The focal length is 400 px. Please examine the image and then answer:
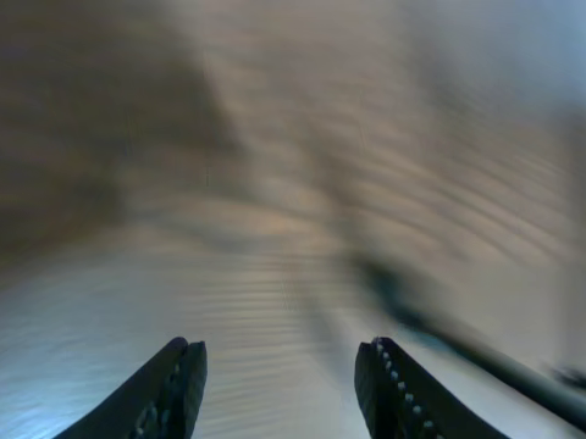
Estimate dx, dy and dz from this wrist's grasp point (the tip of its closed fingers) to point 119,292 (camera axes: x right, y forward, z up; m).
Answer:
(-0.054, 0.034, 0.010)

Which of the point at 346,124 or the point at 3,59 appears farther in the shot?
the point at 346,124

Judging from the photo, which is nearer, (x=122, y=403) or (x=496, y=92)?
(x=122, y=403)

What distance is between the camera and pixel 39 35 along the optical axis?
11.0 centimetres

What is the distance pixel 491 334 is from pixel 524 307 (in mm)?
68

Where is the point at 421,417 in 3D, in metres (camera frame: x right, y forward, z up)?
(0.021, 0.064, -0.032)

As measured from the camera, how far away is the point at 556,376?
0.43m

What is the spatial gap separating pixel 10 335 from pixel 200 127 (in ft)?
0.29

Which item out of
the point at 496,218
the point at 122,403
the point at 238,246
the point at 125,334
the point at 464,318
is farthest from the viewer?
the point at 496,218

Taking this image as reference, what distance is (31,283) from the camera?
112 mm

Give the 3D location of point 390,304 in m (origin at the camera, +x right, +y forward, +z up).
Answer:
(0.055, 0.227, -0.048)

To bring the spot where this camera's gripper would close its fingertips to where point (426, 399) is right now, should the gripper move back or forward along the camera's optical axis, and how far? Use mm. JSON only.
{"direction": "back", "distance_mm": 29}

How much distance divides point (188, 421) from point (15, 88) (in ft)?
0.33

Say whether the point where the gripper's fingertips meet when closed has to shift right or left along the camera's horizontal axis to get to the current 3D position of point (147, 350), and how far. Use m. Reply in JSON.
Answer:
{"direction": "left", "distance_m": 0.047}

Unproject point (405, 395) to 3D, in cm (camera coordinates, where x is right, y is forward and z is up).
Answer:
(2.0, 7.1, -3.2)

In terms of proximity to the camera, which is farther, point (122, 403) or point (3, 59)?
point (3, 59)

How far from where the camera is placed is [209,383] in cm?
15.3

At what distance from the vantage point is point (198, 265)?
14.7cm

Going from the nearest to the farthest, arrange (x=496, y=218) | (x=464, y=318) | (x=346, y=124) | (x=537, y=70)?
(x=346, y=124) < (x=464, y=318) < (x=496, y=218) < (x=537, y=70)

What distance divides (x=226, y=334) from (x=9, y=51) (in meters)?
0.12

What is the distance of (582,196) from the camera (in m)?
0.46

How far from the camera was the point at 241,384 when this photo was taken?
16.3cm

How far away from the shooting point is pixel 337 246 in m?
0.20

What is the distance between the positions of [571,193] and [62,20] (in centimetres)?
48.5

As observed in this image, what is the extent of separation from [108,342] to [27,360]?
2.3 centimetres

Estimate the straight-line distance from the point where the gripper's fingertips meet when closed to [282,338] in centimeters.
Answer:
8.3

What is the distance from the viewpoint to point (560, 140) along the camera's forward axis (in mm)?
396
